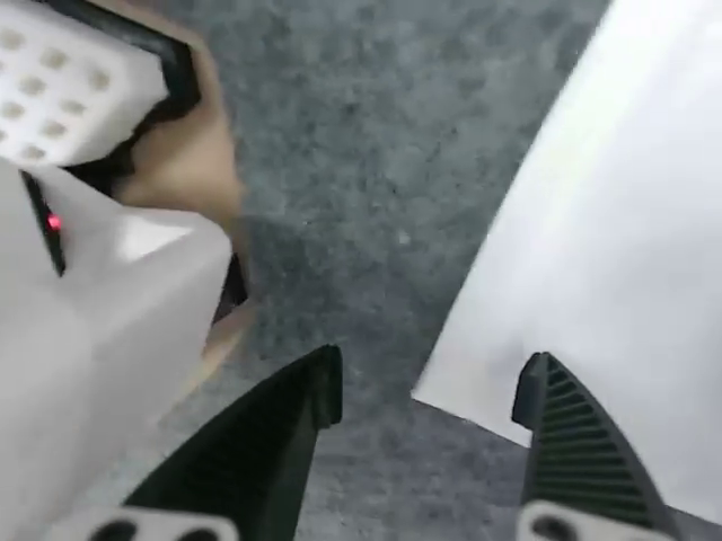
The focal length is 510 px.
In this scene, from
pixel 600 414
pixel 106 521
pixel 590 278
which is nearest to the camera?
pixel 106 521

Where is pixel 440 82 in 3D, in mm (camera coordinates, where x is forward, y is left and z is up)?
(118, -20, 42)

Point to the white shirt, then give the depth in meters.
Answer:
[597, 282], 0.128 meters

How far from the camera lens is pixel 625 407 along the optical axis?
0.458 feet

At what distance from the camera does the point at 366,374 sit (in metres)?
0.15

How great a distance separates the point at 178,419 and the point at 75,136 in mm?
95

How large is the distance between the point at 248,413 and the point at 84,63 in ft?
0.28

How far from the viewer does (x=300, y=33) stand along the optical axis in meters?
0.12

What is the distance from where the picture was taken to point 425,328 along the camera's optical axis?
142 mm

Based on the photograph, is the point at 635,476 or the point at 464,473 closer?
the point at 635,476

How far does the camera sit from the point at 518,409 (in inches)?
4.75

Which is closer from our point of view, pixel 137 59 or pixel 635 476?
pixel 635 476

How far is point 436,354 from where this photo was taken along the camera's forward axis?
0.14 m

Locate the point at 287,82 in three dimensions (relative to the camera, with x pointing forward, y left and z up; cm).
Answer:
(12.4, 1.6, 4.4)

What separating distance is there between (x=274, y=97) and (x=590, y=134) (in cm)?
7.4

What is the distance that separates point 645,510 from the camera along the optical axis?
7.7cm

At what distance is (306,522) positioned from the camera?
0.18 metres

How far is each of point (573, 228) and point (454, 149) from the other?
0.114 feet
